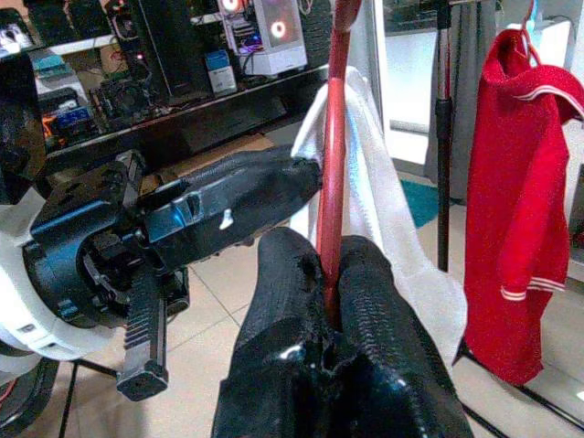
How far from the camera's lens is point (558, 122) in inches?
16.86

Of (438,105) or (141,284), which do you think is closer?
(141,284)

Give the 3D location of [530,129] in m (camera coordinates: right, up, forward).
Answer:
(0.315, 0.118, 0.481)

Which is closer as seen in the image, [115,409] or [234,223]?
[234,223]

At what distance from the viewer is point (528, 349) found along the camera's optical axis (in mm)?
720

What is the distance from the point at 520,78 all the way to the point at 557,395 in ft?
2.537

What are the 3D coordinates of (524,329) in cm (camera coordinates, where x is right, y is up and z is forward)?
(42.1, -20.1, 66.4)

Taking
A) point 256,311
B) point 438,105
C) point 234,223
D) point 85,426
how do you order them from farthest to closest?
point 85,426
point 438,105
point 234,223
point 256,311

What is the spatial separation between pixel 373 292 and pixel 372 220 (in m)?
0.058

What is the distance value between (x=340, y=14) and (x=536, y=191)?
0.458m

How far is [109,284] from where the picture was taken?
5.50 inches

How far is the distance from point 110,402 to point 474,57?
1.430 metres

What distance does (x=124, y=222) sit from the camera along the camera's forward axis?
5.24 inches

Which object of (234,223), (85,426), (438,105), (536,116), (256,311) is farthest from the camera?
(85,426)

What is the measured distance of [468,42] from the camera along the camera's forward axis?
3.470ft

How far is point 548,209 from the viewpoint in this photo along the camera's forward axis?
442 mm

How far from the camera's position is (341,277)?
0.078m

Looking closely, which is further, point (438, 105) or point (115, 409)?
point (115, 409)

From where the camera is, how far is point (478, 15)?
102.7cm

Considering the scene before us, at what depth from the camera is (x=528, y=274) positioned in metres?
0.476

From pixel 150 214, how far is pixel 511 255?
1.583 ft

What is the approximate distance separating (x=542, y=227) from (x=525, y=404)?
0.626 metres

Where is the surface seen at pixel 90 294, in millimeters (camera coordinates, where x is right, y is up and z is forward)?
(-75, -28, 136)
